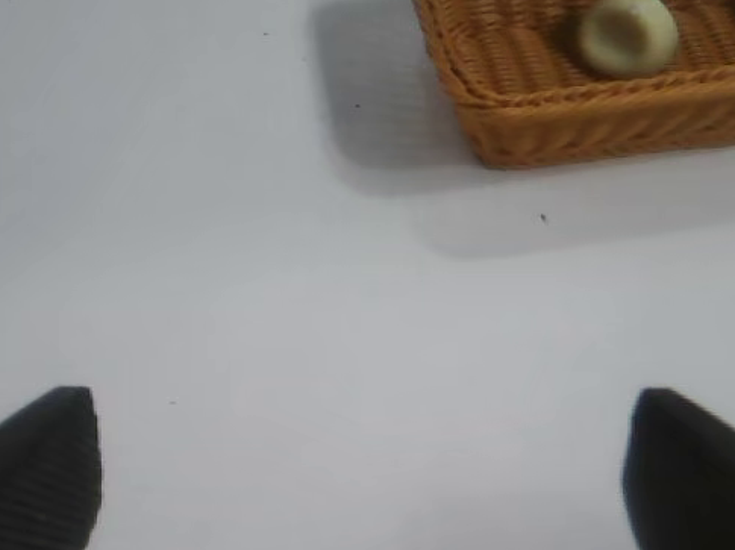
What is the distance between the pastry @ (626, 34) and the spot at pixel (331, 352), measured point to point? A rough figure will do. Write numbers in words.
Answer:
ten inches
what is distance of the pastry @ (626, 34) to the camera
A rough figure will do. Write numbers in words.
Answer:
eighteen inches
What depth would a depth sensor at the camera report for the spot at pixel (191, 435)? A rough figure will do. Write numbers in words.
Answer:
fourteen inches
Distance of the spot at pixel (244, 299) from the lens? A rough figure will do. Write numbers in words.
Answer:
sixteen inches
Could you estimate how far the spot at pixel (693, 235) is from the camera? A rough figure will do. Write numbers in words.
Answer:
seventeen inches
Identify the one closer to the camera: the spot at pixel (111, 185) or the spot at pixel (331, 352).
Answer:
the spot at pixel (331, 352)
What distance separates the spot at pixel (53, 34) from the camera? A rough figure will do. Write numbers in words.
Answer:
twenty-one inches
